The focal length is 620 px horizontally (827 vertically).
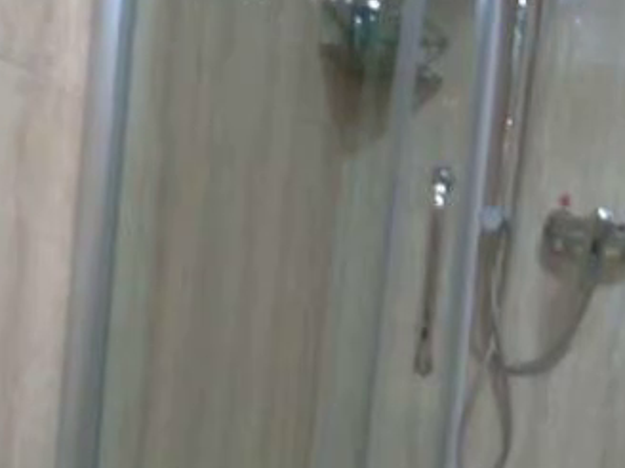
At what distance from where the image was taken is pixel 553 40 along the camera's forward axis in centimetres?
137.8

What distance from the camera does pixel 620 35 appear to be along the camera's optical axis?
132.9 centimetres

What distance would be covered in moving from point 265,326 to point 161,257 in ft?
0.520

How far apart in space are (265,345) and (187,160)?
0.654ft

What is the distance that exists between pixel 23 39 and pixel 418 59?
1.337 ft

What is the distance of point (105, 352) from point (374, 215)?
1.193 ft

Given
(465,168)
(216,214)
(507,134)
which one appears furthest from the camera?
(507,134)

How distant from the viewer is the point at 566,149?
4.453 ft

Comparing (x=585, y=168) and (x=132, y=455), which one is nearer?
(x=132, y=455)

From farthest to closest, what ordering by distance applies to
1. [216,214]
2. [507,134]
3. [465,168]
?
1. [507,134]
2. [216,214]
3. [465,168]

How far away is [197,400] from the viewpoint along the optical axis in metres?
0.737

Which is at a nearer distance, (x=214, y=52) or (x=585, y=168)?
(x=214, y=52)

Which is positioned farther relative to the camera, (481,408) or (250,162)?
(481,408)

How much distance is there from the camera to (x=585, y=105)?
134.7cm

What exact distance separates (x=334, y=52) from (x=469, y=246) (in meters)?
0.221

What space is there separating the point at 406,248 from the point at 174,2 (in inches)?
14.63

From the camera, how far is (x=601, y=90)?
1.337m

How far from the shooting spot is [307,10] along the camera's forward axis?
0.712 m

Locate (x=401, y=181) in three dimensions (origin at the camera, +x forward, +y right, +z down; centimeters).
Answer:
(65.6, 9.2, -3.9)

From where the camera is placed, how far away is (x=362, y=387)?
0.658 meters

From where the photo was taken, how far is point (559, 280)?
1343mm

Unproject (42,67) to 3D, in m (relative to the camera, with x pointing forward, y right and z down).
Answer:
(0.667, -0.290, -0.134)

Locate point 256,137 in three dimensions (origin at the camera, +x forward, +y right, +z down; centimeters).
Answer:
(72.9, -6.5, -8.2)
